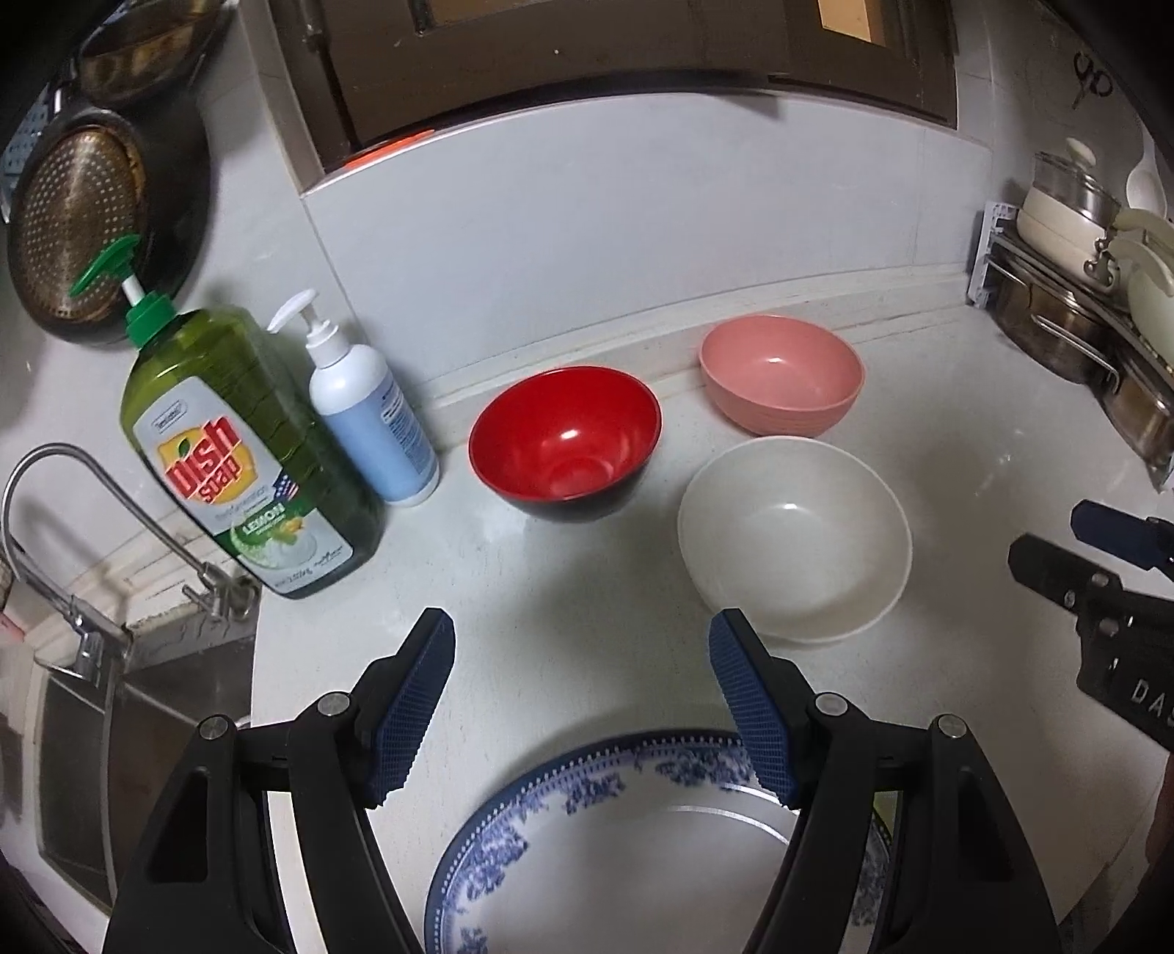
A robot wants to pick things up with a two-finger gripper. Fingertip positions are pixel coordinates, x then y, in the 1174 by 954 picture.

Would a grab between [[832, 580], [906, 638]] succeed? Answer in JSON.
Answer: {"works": true}

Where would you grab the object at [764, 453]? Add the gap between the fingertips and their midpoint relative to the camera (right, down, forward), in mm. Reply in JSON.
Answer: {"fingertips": [[831, 545], [922, 594]], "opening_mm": 63, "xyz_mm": [162, 39, 208]}

